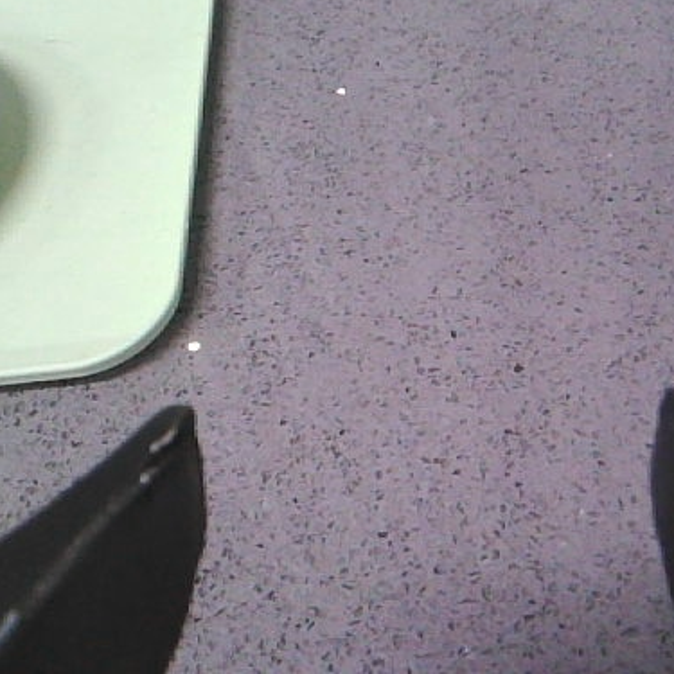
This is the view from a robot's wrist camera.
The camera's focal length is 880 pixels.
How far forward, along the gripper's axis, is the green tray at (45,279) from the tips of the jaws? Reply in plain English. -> Around 21.6 cm forward.
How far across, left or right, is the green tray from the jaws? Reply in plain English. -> Should be 15.1 cm to the left.
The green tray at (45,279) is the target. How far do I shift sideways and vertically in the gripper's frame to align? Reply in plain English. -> The gripper should go 15.1 cm to the left and 7.1 cm down.
